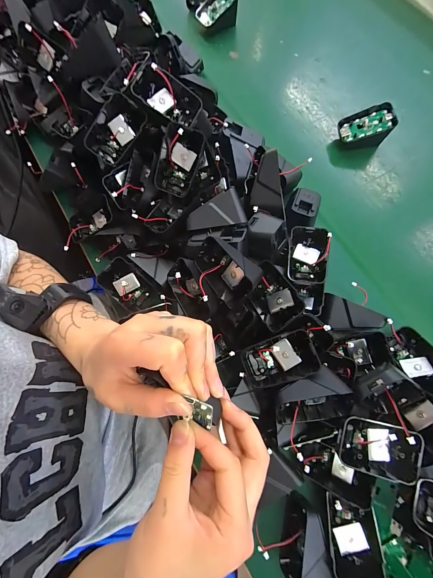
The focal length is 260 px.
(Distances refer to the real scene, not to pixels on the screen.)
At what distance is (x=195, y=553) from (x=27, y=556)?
0.424 ft

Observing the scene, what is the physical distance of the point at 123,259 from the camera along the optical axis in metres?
0.317

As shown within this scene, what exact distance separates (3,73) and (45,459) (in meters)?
0.537

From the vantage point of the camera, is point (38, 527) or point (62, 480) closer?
point (38, 527)

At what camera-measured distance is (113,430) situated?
316 mm

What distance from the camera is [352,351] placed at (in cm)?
28.6

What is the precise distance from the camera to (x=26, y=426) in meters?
0.202

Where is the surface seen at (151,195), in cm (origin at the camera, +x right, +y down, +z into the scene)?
(-7.8, -11.2, 31.7)

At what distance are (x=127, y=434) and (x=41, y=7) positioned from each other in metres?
0.587

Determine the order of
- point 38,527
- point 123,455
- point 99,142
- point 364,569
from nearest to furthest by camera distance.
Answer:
point 38,527 < point 364,569 < point 99,142 < point 123,455

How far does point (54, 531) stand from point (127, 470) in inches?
6.20

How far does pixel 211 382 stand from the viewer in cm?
18.8

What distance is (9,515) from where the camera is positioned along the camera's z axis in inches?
6.81

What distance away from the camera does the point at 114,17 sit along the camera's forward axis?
12.66 inches

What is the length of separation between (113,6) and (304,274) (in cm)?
39.0

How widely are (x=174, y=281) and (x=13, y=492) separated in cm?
21.6

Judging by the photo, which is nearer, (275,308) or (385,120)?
(275,308)

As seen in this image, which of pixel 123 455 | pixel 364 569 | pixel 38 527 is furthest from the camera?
pixel 123 455

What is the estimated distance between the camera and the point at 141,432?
1.195 ft

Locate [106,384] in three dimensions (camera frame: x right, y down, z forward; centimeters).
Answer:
(-7.9, 6.9, 18.3)

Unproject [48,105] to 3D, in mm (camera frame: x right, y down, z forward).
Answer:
(-236, -257, 373)

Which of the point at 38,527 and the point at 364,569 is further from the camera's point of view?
the point at 364,569

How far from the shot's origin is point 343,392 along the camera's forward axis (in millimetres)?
221
